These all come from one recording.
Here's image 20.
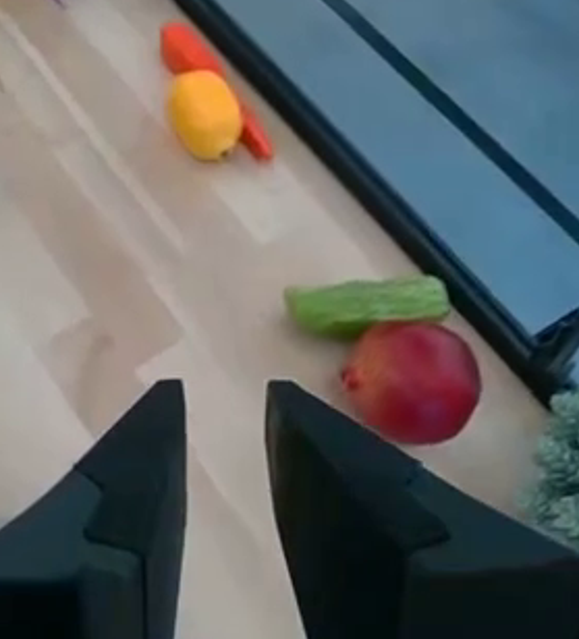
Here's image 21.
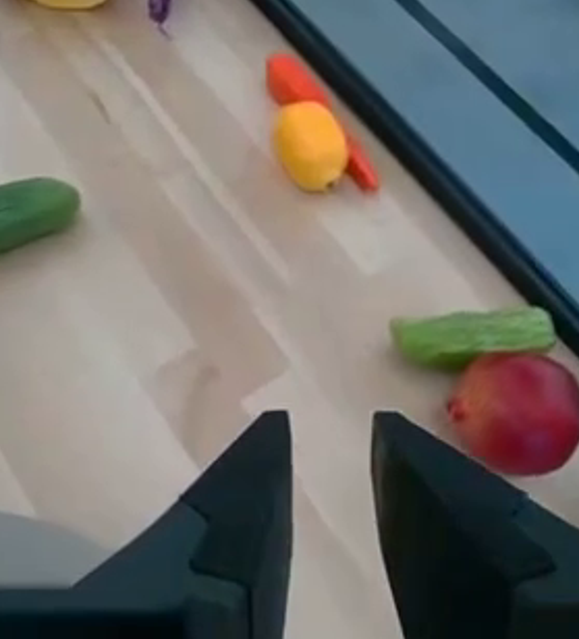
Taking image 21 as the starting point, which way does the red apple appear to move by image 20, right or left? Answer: left
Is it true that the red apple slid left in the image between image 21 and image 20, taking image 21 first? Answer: yes
